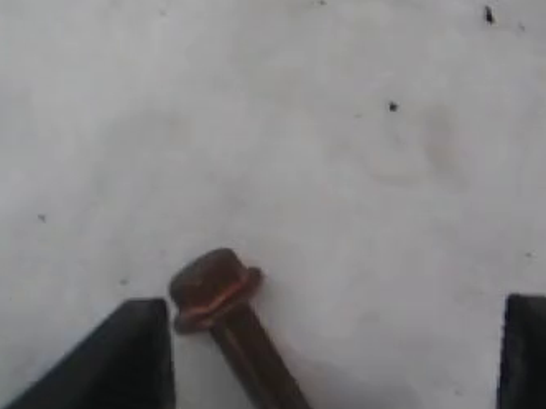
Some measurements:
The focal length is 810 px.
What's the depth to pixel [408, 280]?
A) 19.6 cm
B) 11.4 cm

A

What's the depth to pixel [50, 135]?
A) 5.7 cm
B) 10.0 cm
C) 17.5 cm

C

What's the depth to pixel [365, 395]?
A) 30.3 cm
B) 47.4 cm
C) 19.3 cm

C

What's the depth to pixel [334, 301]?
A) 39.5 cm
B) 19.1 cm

B

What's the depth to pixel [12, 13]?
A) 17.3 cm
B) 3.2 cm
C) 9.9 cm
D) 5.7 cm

A

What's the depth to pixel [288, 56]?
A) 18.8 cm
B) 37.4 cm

A

